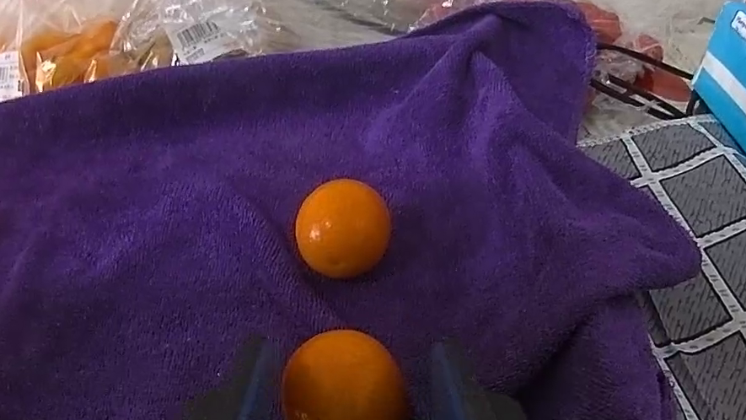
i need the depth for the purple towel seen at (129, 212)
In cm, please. Around 20.7 centimetres
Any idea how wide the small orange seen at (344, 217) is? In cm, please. Around 3.0 centimetres
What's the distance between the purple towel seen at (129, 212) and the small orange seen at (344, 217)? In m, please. Around 0.103 metres
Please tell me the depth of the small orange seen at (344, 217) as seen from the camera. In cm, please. Around 16.0 centimetres
